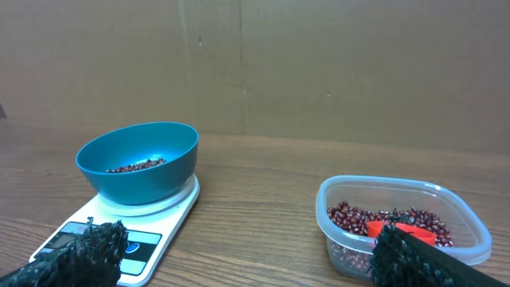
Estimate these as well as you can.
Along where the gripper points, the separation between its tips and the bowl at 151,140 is 34 cm.
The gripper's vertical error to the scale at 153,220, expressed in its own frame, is 17 cm down.
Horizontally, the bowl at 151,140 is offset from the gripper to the left.
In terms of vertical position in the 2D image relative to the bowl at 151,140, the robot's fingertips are further down.
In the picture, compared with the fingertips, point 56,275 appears lower.
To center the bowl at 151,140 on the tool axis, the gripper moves 18 cm to the left and 11 cm down.
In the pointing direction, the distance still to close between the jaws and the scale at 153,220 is 20 cm.
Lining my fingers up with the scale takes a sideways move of 13 cm to the left.
